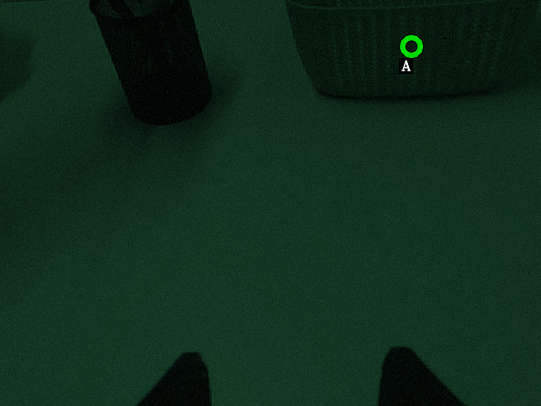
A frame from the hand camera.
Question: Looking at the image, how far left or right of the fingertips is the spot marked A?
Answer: 94 millimetres right

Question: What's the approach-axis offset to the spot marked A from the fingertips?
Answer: 385 millimetres

